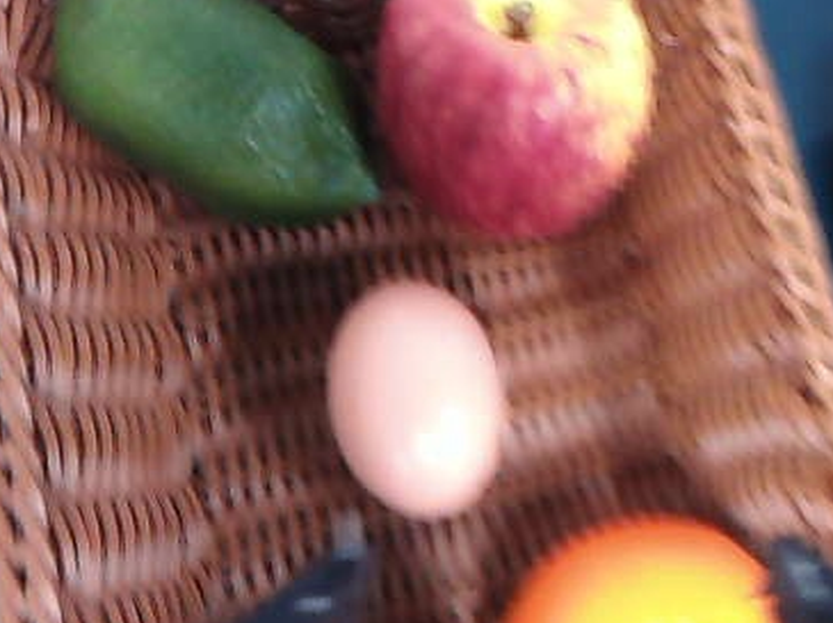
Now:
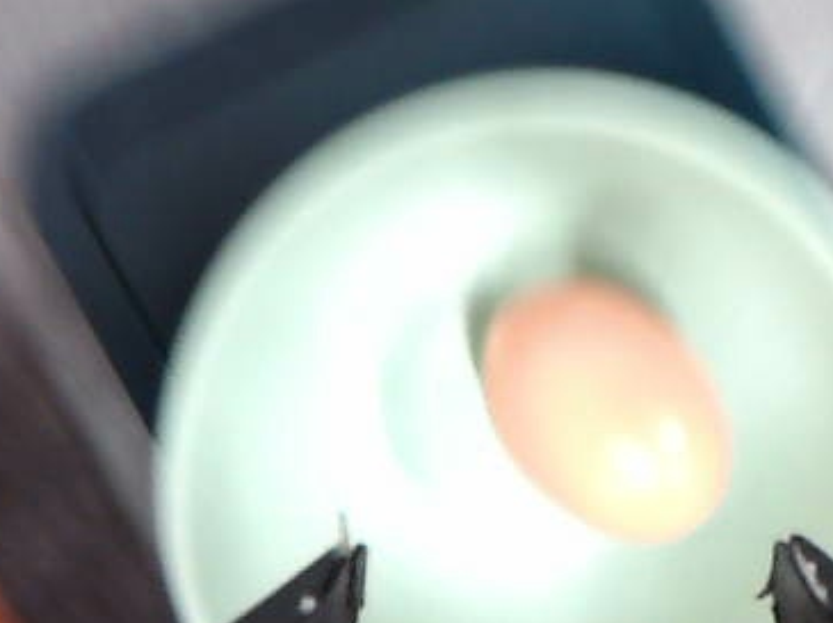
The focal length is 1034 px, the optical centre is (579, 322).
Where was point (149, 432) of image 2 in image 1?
hidden
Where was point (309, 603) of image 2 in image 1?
on the gripper
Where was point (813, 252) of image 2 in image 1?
out of view
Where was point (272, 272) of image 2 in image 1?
out of view
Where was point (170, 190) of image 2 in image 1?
out of view
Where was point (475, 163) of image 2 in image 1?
out of view
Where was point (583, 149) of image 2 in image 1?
out of view
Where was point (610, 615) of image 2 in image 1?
out of view
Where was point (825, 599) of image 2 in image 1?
on the gripper
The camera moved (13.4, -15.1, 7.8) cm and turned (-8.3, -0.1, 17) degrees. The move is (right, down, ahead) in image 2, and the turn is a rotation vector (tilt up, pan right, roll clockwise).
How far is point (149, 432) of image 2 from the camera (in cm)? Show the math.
Same point in image 1: hidden, so can't triangulate
Depth ≈ 24.1 cm
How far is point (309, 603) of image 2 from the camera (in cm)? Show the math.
Same point in image 1: it moves with the camera, so can't triangulate
Depth ≈ 10.9 cm
